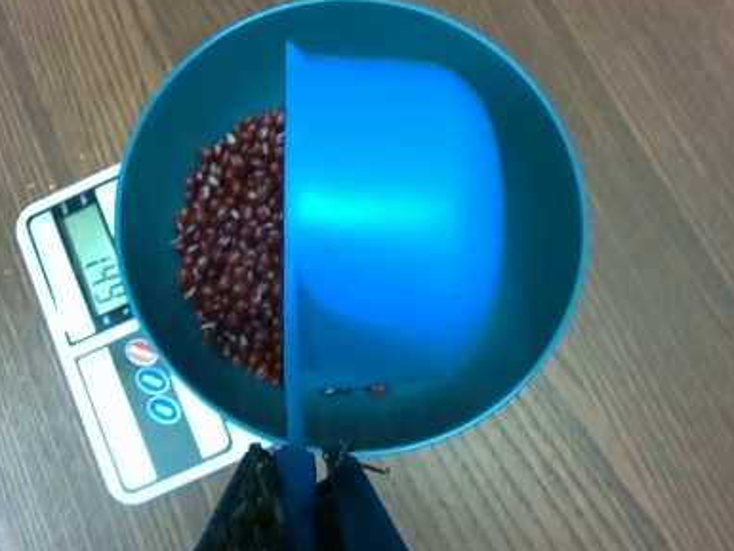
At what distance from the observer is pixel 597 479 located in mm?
316

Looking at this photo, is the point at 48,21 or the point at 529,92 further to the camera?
the point at 48,21

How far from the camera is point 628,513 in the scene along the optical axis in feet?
1.03

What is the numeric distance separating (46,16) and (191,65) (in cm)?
16.6

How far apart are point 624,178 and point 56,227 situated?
0.30 metres

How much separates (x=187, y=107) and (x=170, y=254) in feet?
0.19

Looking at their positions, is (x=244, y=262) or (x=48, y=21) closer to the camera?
(x=244, y=262)

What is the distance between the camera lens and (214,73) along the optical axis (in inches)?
9.20

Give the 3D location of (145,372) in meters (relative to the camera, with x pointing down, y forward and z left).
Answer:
(0.045, 0.282, 0.103)

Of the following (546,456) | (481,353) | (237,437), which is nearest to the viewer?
(481,353)

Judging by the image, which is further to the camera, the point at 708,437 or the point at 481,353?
the point at 708,437

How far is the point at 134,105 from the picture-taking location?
0.32 metres

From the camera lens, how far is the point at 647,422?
1.061ft

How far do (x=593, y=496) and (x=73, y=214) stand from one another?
29.0cm

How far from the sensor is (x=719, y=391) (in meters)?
0.33

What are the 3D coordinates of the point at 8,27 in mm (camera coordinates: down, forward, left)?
(-137, 321, 197)

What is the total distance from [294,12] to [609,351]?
22.6 cm

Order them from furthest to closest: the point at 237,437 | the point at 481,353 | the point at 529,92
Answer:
1. the point at 237,437
2. the point at 481,353
3. the point at 529,92

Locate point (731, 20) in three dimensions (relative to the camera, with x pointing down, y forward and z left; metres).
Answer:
(-0.148, 0.369, -0.210)

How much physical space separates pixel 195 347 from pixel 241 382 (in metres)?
0.02

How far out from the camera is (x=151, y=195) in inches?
9.07

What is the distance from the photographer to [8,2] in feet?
1.06

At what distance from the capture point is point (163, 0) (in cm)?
33.3
